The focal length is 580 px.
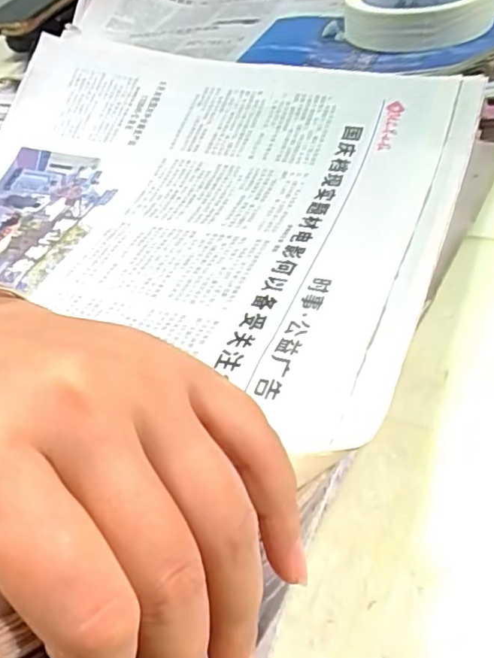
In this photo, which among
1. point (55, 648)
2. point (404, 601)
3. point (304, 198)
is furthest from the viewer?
point (304, 198)

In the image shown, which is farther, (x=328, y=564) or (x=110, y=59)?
(x=110, y=59)

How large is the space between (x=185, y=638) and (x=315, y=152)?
269 millimetres

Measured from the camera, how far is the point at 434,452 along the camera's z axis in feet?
0.709

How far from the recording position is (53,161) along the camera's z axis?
36.7 centimetres

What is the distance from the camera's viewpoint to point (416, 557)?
0.616 feet

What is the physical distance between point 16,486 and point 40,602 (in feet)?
0.070

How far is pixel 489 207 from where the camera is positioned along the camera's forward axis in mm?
313

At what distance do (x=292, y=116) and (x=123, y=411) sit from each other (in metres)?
0.265

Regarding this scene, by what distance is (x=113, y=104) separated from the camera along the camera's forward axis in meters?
0.384

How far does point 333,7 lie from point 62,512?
48.2 cm

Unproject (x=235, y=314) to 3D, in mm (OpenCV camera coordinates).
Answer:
(-5, -6, 250)

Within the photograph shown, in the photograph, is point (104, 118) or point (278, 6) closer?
point (104, 118)

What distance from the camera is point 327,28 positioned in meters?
0.446

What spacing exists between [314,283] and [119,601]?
0.175m

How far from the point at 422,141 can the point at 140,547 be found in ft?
0.892

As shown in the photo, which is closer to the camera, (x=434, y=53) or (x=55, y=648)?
(x=55, y=648)

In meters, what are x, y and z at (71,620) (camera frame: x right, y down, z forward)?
(-0.032, 0.053, 0.102)

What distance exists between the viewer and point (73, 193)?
0.348 meters

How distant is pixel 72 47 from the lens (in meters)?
0.408

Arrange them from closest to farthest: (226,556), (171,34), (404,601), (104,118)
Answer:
(226,556) → (404,601) → (104,118) → (171,34)

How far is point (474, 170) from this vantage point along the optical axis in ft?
1.061

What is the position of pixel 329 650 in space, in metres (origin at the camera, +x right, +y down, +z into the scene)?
(0.025, 0.096, 0.171)
